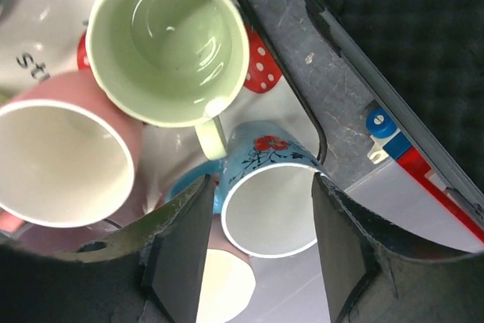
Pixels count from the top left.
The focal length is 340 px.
Prompt: What's the grasp width for the pink cup @ (51, 162) in metres? No need to be exact.
Response: Around 0.08 m across.

Prompt: What depth does the camera see the pink cup @ (51, 162) at in metres? No need to be exact.
Response: Depth: 0.23 m.

Prompt: At what distance from the camera does the light blue cup @ (268, 213) appear in metres? No need to be exact.
Response: Approximately 0.27 m.

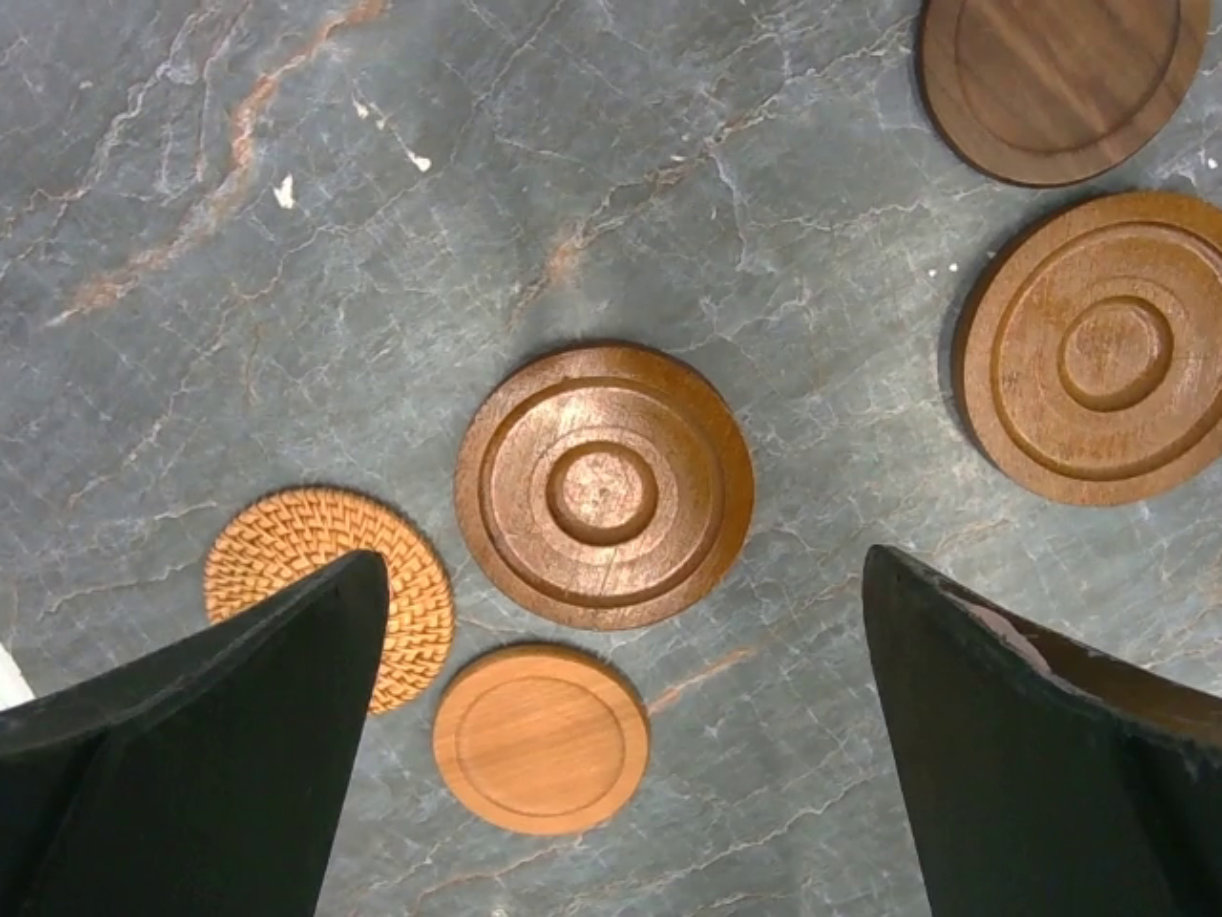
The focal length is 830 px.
Prompt: What's the grasp width for the small plain coaster @ (541, 738) in metres? No need to be exact.
Response: Around 0.09 m across.

Prompt: What depth does the camera see the ringed coaster @ (604, 486) at in metres? No need to be exact.
Response: Depth: 0.31 m.

Prompt: At what distance from the camera does the woven coaster @ (417, 604) appear in metres? No need to be exact.
Response: Approximately 0.32 m.

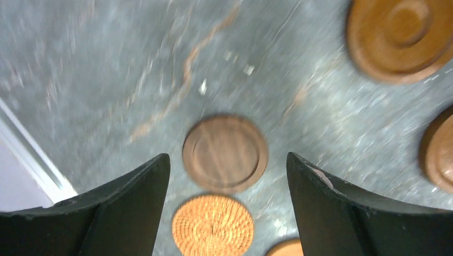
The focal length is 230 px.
Prompt: What's the grasp width for the dark brown coaster @ (225, 153) in metres? No need to be exact.
Response: Around 0.09 m across.

Prompt: What depth does the camera see the dark brown coaster @ (225, 153) at in metres? No need to be exact.
Response: Depth: 0.24 m.

Prompt: At what distance from the camera does the woven coaster @ (212, 225) appear in metres? No need to be exact.
Response: Approximately 0.27 m.

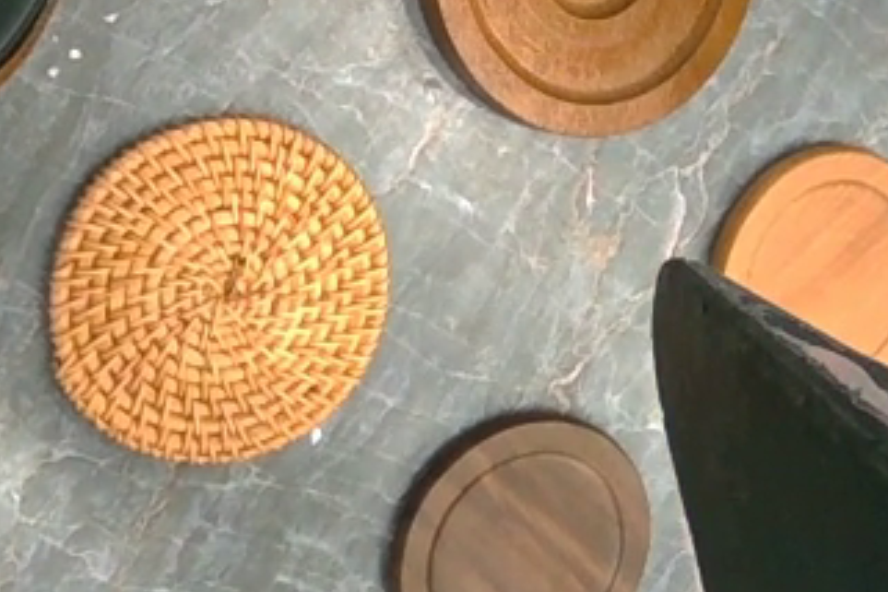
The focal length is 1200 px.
Prompt: What's the grasp width for the woven coaster in metres? No need to be exact.
Response: Around 0.10 m across.

Prompt: What depth does the camera see the woven coaster at in metres? No need to be exact.
Response: Depth: 0.33 m.

